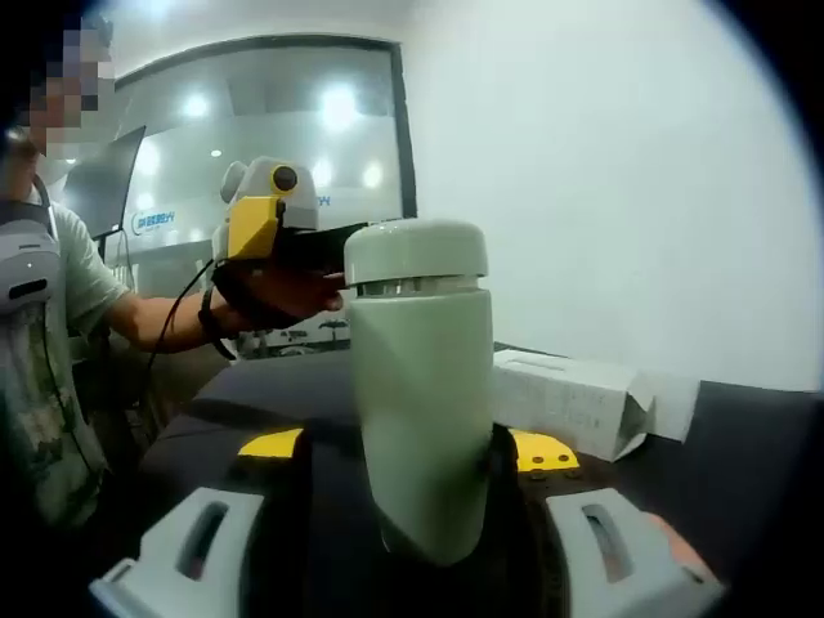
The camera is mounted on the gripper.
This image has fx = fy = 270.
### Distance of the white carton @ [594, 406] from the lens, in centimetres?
Looks like 17 cm.

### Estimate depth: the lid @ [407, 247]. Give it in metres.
Depth: 0.09 m.

